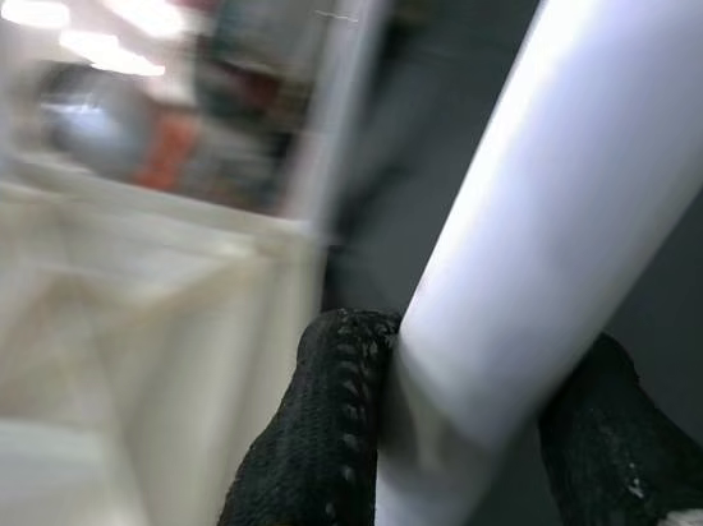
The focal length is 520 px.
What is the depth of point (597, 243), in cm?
6.1
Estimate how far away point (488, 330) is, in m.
0.070
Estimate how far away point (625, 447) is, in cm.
6.2
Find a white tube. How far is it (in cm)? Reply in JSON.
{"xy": [629, 96], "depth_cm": 5.5}
